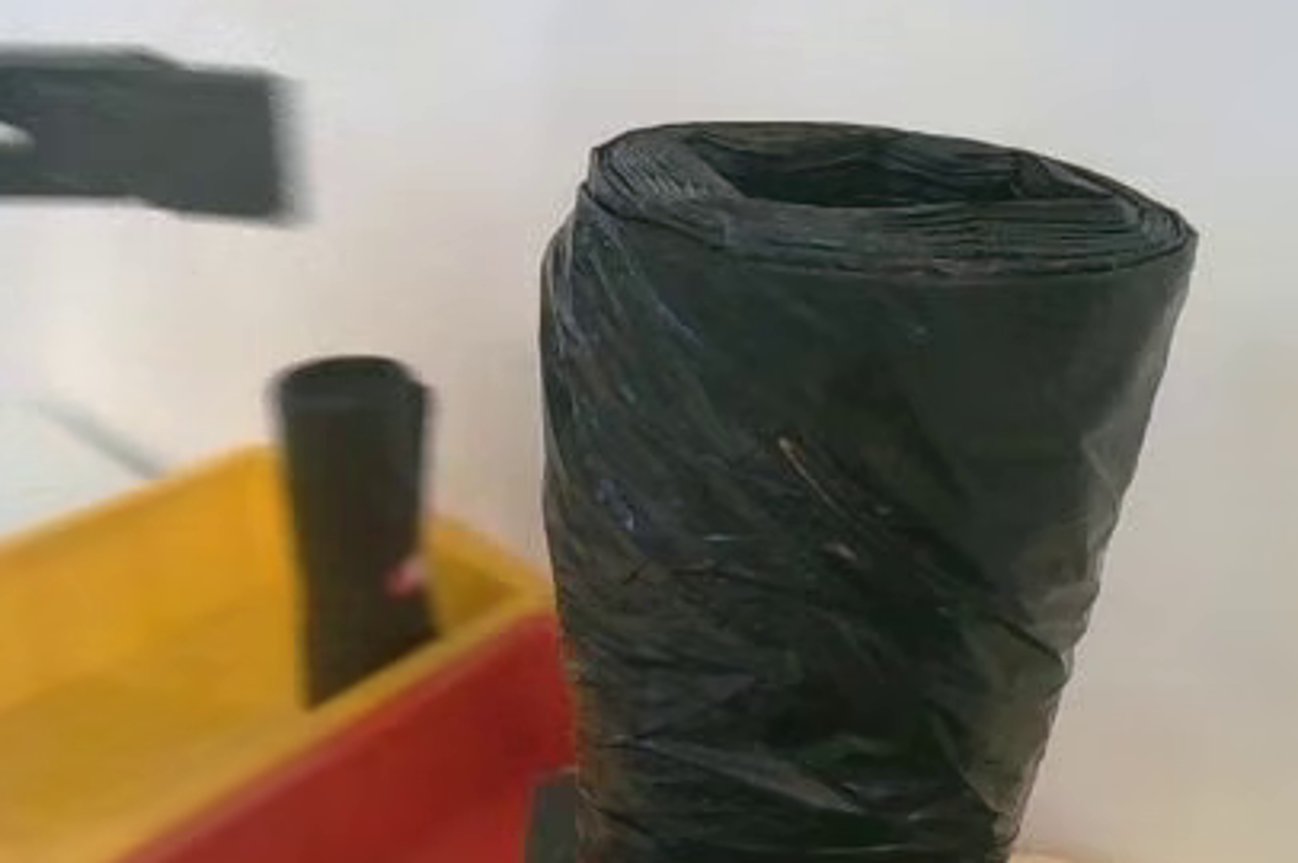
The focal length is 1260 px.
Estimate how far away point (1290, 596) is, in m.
0.317
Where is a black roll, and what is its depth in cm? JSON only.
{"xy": [855, 359], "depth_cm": 8.6}
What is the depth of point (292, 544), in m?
0.426
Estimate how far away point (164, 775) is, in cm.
47.6
